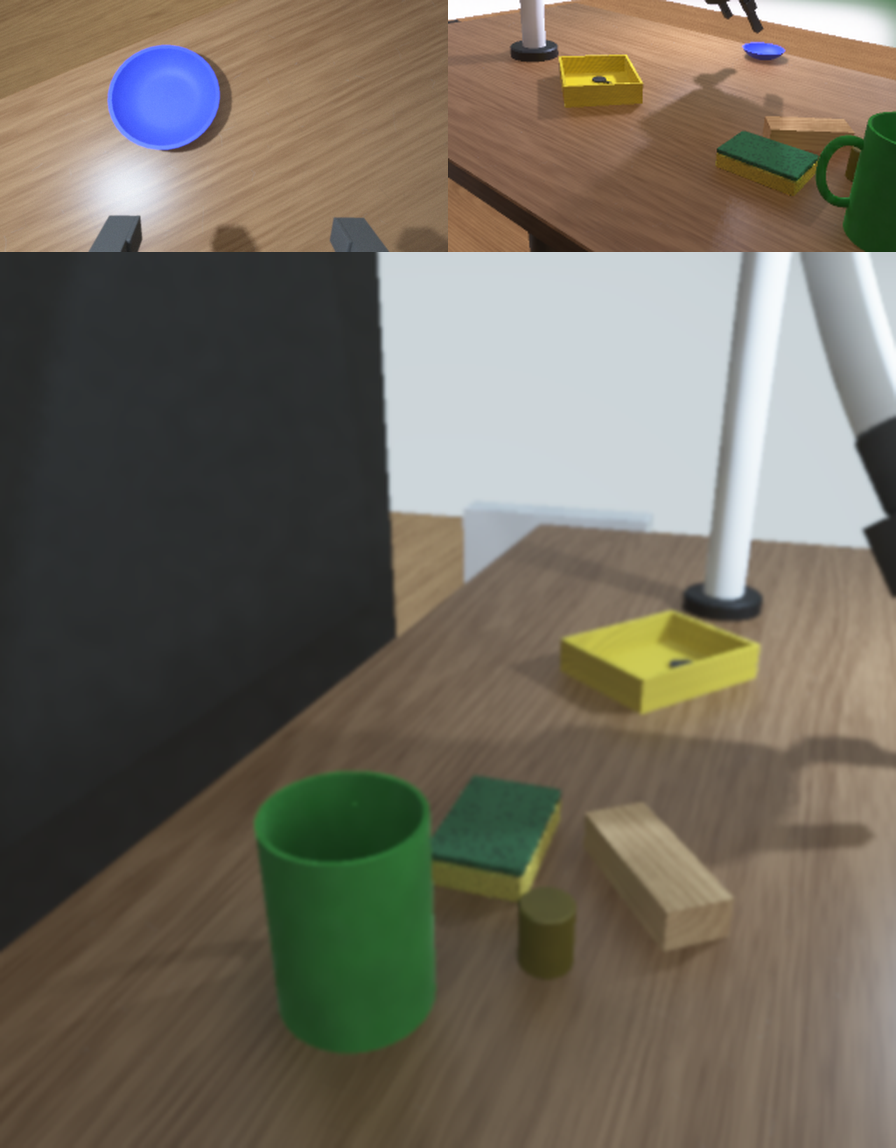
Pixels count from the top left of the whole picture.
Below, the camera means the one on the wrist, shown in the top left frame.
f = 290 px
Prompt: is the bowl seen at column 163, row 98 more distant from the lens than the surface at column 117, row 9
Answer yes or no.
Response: no

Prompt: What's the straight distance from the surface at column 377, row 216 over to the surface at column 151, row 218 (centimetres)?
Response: about 17.2cm

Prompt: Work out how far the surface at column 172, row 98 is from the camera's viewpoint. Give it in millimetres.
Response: about 242mm

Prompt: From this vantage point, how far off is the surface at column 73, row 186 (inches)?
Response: about 8.9in

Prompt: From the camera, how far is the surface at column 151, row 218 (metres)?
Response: about 0.221m

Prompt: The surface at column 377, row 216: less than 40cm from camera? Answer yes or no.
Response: yes

